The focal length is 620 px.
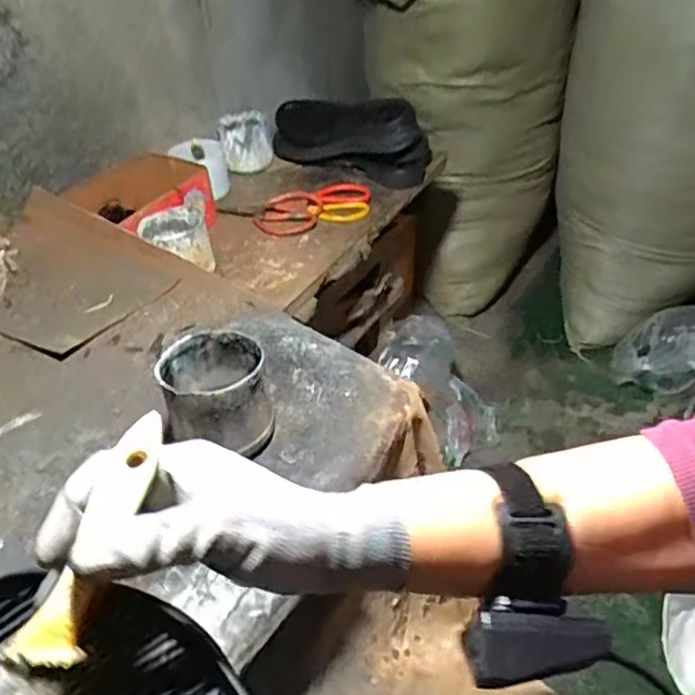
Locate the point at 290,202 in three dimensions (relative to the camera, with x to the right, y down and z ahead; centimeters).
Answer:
(-9.4, -24.0, 102.6)

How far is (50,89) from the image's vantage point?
832 millimetres

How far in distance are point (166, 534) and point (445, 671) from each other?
39.4cm

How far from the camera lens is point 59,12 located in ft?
2.658

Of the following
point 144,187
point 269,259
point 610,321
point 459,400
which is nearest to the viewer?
point 269,259

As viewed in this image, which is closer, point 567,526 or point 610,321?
point 567,526

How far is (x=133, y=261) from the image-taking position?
788mm

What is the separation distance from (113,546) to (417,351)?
3.239ft

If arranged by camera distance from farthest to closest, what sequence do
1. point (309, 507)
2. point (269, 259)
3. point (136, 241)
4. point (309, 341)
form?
1. point (269, 259)
2. point (136, 241)
3. point (309, 341)
4. point (309, 507)

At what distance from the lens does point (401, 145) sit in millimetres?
1037

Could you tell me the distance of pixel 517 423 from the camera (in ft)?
4.190

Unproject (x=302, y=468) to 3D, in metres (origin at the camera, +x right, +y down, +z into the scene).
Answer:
(-0.039, 0.105, 0.537)

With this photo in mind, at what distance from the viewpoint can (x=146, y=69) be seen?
40.65 inches

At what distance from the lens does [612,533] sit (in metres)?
0.316

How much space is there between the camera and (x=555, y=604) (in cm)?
31.2

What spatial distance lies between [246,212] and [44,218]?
1.094ft

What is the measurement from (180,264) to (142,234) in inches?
3.83

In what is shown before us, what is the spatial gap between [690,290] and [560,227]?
0.348 m

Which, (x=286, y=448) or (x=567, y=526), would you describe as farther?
(x=286, y=448)

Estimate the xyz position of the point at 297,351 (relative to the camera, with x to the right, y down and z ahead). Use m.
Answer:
(-0.055, 0.004, 0.674)

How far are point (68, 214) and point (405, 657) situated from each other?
64.5 cm

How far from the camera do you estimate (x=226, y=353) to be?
0.582m

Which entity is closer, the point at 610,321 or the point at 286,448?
the point at 286,448
